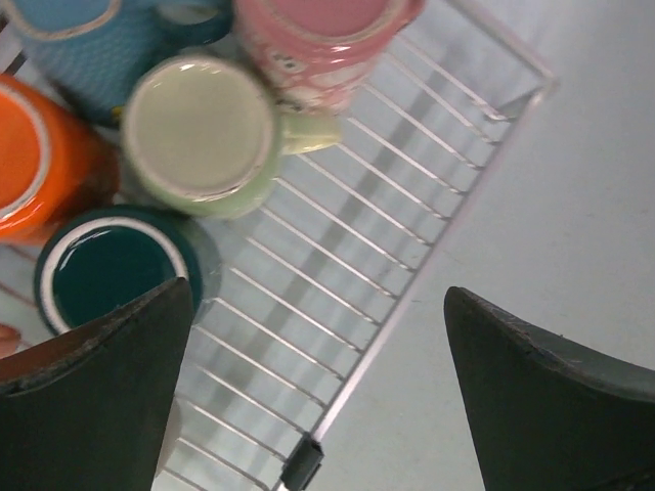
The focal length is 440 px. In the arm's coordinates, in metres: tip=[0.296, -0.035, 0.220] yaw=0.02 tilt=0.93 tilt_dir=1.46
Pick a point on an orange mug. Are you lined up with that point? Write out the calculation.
Orange mug: at (0, 166)
Where the gripper would land if it went straight down: (272, 278)
Error right in the picture ≈ -0.140 m
Error up in the picture ≈ 0.060 m
Picture right, in the arm's axes = (cos(yaw), sin(yaw)) = (cos(0.02), sin(0.02)) = (1.000, 0.020)
Picture up, in the arm's axes = (-sin(yaw), cos(yaw)) = (-0.020, 1.000)
Move = error right * picture right + error up * picture up = -0.140 * (1.000, 0.020) + 0.060 * (-0.020, 1.000) = (-0.141, 0.057) m
Goal = tip + move = (0.296, -0.035) + (-0.141, 0.057) = (0.155, 0.022) m
Distance to move = sqrt((-0.141)^2 + 0.057^2) = 0.152 m
Lined up (within 0.02 m)? 0.152 >= 0.02, so no
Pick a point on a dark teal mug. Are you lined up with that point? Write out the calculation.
Dark teal mug: at (127, 248)
Where the gripper would land if it went straight down: (272, 278)
Error right in the picture ≈ -0.082 m
Error up in the picture ≈ 0.020 m
Picture right, in the arm's axes = (cos(yaw), sin(yaw)) = (cos(0.02), sin(0.02)) = (1.000, 0.020)
Picture up, in the arm's axes = (-sin(yaw), cos(yaw)) = (-0.020, 1.000)
Move = error right * picture right + error up * picture up = -0.082 * (1.000, 0.020) + 0.020 * (-0.020, 1.000) = (-0.082, 0.018) m
Goal = tip + move = (0.296, -0.035) + (-0.082, 0.018) = (0.214, -0.017) m
Distance to move = sqrt((-0.082)^2 + 0.018^2) = 0.084 m
Lined up (within 0.02 m)? 0.084 >= 0.02, so no
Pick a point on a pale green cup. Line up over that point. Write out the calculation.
Pale green cup: at (208, 132)
Where the gripper would land if it went straight down: (272, 278)
Error right in the picture ≈ -0.041 m
Error up in the picture ≈ 0.079 m
Picture right, in the arm's axes = (cos(yaw), sin(yaw)) = (cos(0.02), sin(0.02)) = (1.000, 0.020)
Picture up, in the arm's axes = (-sin(yaw), cos(yaw)) = (-0.020, 1.000)
Move = error right * picture right + error up * picture up = -0.041 * (1.000, 0.020) + 0.079 * (-0.020, 1.000) = (-0.043, 0.078) m
Goal = tip + move = (0.296, -0.035) + (-0.043, 0.078) = (0.253, 0.043) m
Distance to move = sqrt((-0.043)^2 + 0.078^2) = 0.089 m
Already lined up (within 0.02 m)? 0.089 >= 0.02, so no
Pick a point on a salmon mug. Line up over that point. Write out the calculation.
Salmon mug: at (313, 43)
Where the gripper would land if it went straight down: (272, 278)
Error right in the picture ≈ 0.007 m
Error up in the picture ≈ 0.113 m
Picture right, in the arm's axes = (cos(yaw), sin(yaw)) = (cos(0.02), sin(0.02)) = (1.000, 0.020)
Picture up, in the arm's axes = (-sin(yaw), cos(yaw)) = (-0.020, 1.000)
Move = error right * picture right + error up * picture up = 0.007 * (1.000, 0.020) + 0.113 * (-0.020, 1.000) = (0.005, 0.113) m
Goal = tip + move = (0.296, -0.035) + (0.005, 0.113) = (0.301, 0.078) m
Distance to move = sqrt(0.005^2 + 0.113^2) = 0.113 m
Already lined up (within 0.02 m)? 0.113 >= 0.02, so no
